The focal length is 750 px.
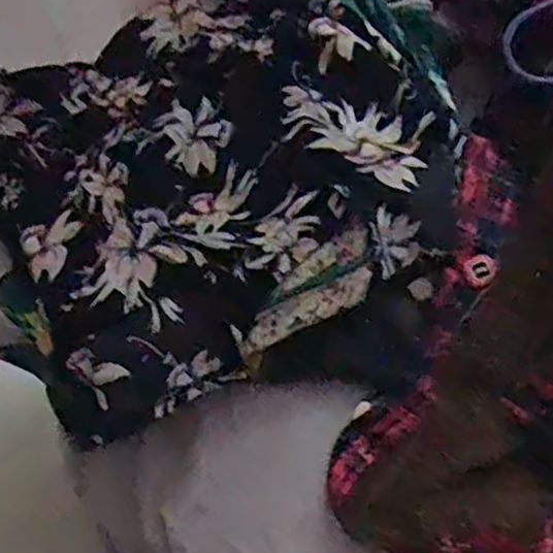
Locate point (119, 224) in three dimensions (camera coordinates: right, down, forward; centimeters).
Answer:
(-10.5, -3.5, 49.4)

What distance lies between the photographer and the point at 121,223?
0.493 m

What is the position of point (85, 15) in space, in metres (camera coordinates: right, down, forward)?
(-0.202, -0.275, 0.787)

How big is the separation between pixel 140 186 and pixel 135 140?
1.82 inches

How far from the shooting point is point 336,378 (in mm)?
497

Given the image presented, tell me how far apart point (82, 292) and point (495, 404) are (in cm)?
27.0

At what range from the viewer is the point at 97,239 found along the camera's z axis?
497mm

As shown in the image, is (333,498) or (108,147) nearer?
(333,498)

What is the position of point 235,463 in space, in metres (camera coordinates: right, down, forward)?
(-0.027, 0.124, 0.492)

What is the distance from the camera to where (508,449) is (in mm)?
463

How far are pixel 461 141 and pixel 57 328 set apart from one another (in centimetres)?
31.1

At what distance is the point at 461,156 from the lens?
21.24 inches

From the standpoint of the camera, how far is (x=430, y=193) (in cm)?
50.7

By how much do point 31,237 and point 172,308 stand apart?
0.125 m

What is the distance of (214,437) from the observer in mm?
489

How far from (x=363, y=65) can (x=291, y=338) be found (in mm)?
220

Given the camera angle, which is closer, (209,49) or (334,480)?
(334,480)

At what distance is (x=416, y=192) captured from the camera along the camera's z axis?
502 mm

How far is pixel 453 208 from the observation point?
517 mm

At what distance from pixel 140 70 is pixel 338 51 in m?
0.151
